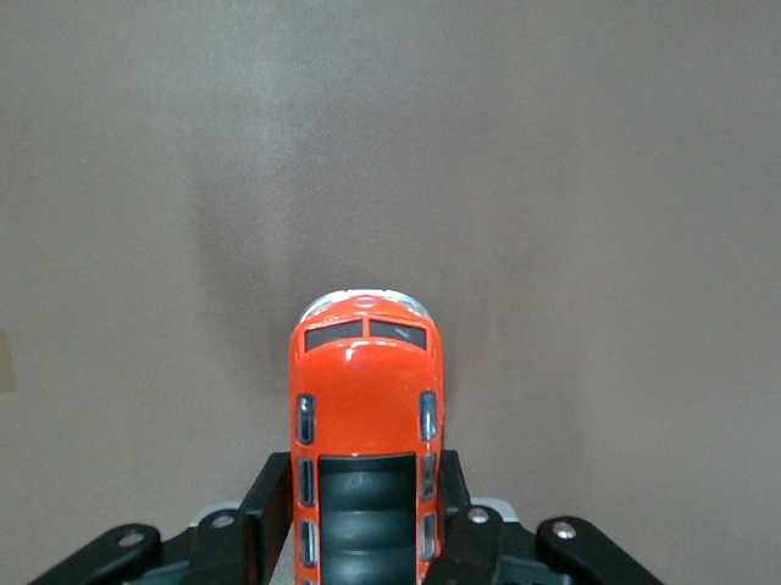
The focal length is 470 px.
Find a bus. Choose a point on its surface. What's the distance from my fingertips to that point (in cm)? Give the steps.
Where the fingertips would meet: pixel (364, 476), depth: about 16.4 cm
Bus: pixel (367, 399), depth: about 12.9 cm
Forward = object depth - fingertip depth = 12.9 - 16.4 = -3.5 cm
Right of the fingertips: about 0.3 cm
Down from the fingertips: about -3.5 cm
Distance = sqrt(forward^2 + right^2 + down^2) = sqrt((-3.5)^2 + 0.3^2 + (-3.5)^2) = 5.0 cm
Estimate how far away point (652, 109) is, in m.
0.183
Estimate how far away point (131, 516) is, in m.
0.177
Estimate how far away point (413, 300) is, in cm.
17.7
